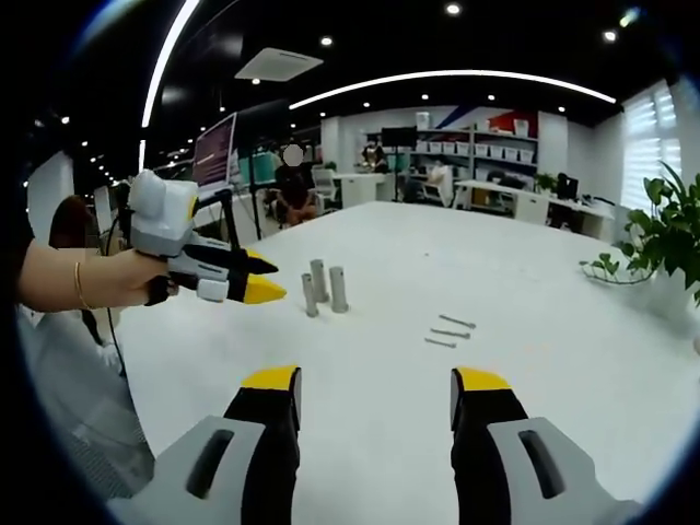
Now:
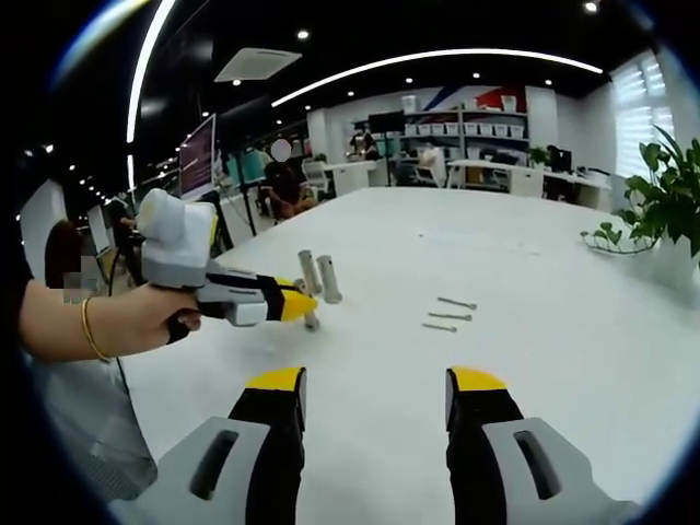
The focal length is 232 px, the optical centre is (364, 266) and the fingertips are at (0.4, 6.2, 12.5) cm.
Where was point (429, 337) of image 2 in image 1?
[429, 352]
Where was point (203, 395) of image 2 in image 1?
[199, 391]
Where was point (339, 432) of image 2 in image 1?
[337, 437]
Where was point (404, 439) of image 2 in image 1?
[403, 446]
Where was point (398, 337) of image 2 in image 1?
[400, 349]
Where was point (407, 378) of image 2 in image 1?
[407, 388]
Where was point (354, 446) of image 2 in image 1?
[352, 451]
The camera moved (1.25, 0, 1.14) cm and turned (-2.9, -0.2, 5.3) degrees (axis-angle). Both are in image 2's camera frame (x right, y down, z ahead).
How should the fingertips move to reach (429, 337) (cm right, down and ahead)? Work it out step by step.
In image 1: (429, 352)
Lens distortion: small
Without the rotation = (429, 352) rotated by (2.9, 0.2, -5.3) degrees = (436, 333)
Shift in x = 436 - 429 = 7 px, too small to triangulate
Depth by eye ≈ 23.8 cm
Right of the camera ≈ 7.1 cm
Down from the camera ≈ 7.8 cm
From the fingertips = (right, down, depth) - fingertips = (7.1, 7.8, 23.8) - (0.4, 6.2, 12.5) = (6.7, 1.6, 11.3) cm
Would closing now pinch that exact spot? no
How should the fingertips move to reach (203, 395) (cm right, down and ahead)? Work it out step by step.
In image 1: (199, 391)
Lens distortion: too large to triangulate
Depth by eye ≈ 17.9 cm
Right of the camera ≈ -17.6 cm
Down from the camera ≈ 14.1 cm
From the fingertips = (right, down, depth) - fingertips = (-17.6, 14.1, 17.9) - (0.4, 6.2, 12.5) = (-18.0, 7.9, 5.4) cm
Would closing now pinch that exact spot? no
